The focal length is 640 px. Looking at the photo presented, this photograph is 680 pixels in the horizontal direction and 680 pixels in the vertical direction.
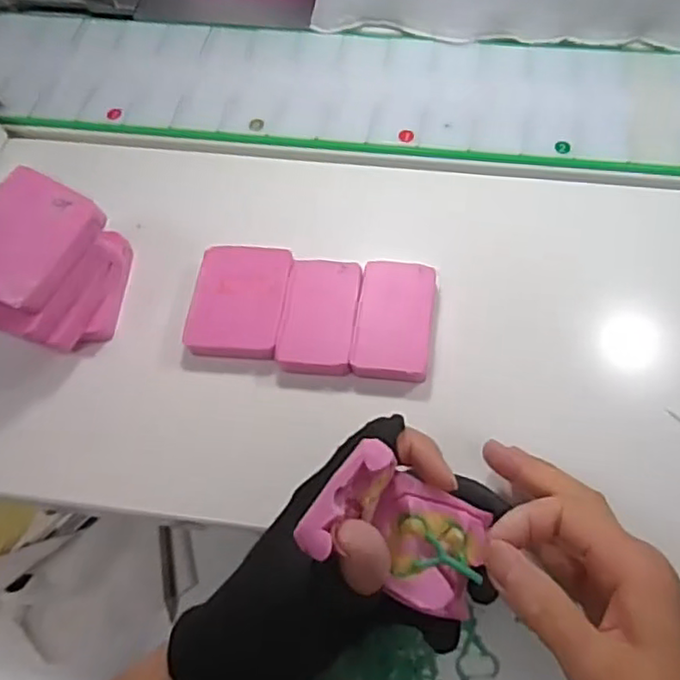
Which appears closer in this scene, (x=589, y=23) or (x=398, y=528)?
(x=398, y=528)

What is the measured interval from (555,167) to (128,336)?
0.315 metres

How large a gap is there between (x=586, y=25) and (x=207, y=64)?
0.311 meters

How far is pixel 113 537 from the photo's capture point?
0.491 metres

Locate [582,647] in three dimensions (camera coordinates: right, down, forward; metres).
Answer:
(0.092, 0.113, 0.248)

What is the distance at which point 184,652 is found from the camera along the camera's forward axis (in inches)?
11.06

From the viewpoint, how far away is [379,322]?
39.3 cm

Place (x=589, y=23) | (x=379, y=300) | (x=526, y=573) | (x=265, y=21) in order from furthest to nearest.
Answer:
(x=265, y=21), (x=589, y=23), (x=379, y=300), (x=526, y=573)

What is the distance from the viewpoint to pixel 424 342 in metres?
0.384

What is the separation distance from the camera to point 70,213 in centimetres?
37.6

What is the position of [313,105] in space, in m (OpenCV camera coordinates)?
(-0.020, -0.182, 0.477)

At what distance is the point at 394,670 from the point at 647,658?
23.2 cm

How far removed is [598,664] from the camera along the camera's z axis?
245mm

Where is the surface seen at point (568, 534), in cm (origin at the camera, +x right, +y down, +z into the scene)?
(10.1, 8.3, 28.3)

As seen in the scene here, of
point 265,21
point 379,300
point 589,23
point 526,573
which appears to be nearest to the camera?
point 526,573

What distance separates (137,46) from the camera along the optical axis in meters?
0.530

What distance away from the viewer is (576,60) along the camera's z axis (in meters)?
0.465

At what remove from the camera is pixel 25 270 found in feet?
1.210

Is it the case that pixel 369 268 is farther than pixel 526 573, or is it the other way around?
pixel 369 268

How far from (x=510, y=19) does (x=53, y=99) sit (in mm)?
367

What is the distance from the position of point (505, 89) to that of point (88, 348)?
13.70 inches

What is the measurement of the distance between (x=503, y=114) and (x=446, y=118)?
1.74 inches

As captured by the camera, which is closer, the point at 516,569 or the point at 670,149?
the point at 516,569
